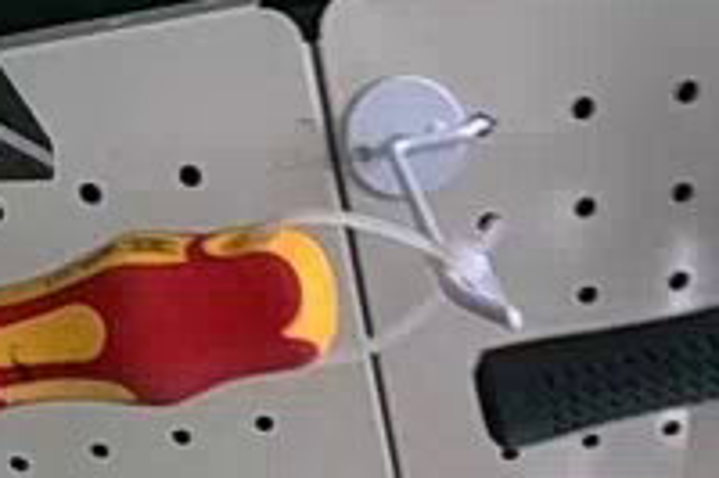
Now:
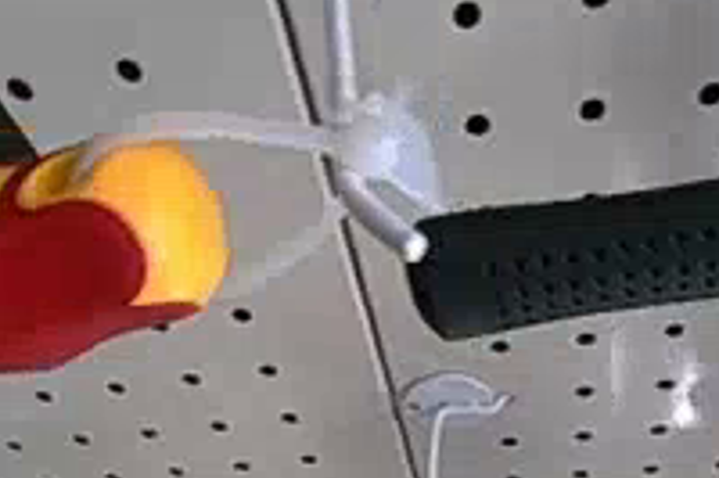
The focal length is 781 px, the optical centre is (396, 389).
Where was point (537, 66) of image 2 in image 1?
[543, 262]
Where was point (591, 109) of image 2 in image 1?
[586, 294]
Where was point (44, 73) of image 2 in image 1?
hidden
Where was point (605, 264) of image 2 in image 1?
[636, 369]
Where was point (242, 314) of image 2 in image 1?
out of view
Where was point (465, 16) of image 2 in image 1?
[485, 223]
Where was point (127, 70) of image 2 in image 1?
hidden
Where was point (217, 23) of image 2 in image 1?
hidden
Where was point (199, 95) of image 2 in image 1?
hidden
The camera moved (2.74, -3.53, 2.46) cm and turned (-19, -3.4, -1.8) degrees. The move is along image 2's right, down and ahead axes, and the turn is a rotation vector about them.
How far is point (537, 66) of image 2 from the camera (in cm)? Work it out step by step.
Same point in image 1: (543, 262)
Lens distortion: small
Without the rotation = (543, 262) rotated by (19, 3.4, 1.8) degrees = (622, -28)
Disparity in y = -28 - 66 = -94 px
Pixels from centre = -28 - 389 = -417 px
Depth = (focal length * move down - pixels from centre * move ahead) / disparity = (781 * (-3.53) - (-417) * 2.46) / (-94) = (-2756.93 - (-1025.82)) / (-94) = -1731.11 / (-94) = 18.4 cm
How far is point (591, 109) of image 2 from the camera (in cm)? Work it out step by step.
Same point in image 1: (586, 294)
Lens distortion: small
Without the rotation = (586, 294) rotated by (19, 3.4, 1.8) degrees = (667, 13)
Disparity in y = 13 - 109 = -96 px
Pixels from centre = 13 - 389 = -376 px
Depth = (focal length * move down - pixels from centre * move ahead) / disparity = (781 * (-3.53) - (-376) * 2.46) / (-96) = (-2756.93 - (-924.96)) / (-96) = -1831.97 / (-96) = 19.1 cm
